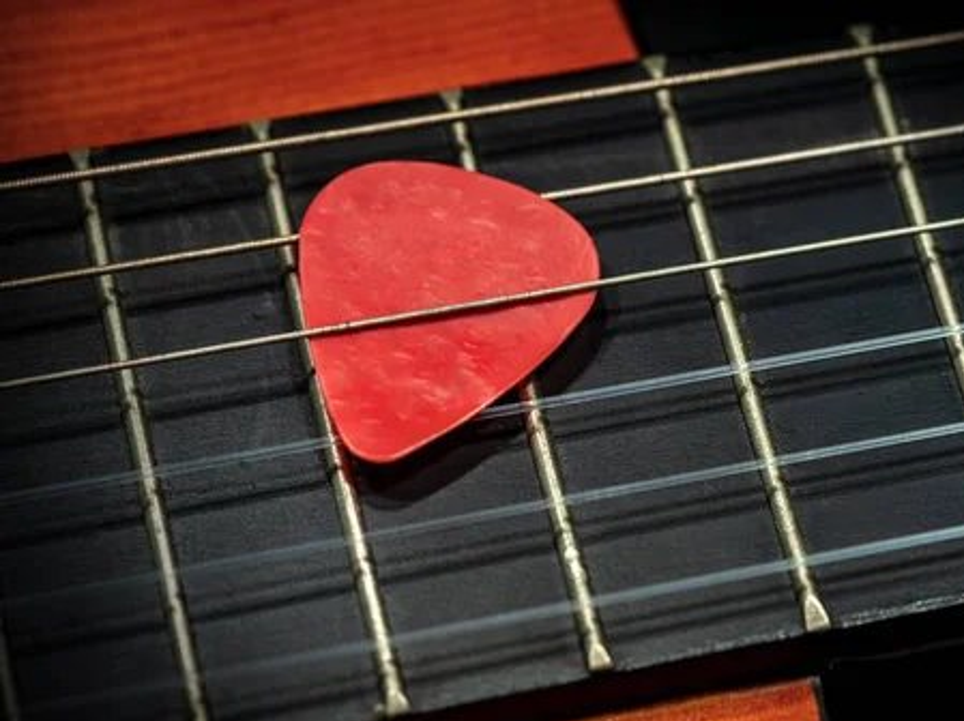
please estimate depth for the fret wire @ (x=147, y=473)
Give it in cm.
18.7
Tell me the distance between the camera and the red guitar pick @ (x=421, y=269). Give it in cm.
19.1
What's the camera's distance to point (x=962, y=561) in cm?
19.0
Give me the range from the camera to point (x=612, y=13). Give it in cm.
20.6
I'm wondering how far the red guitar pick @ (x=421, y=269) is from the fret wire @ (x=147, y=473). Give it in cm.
3.1
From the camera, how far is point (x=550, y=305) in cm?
19.1
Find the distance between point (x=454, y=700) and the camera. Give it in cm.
18.4
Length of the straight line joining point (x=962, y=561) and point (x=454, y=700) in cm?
4.9
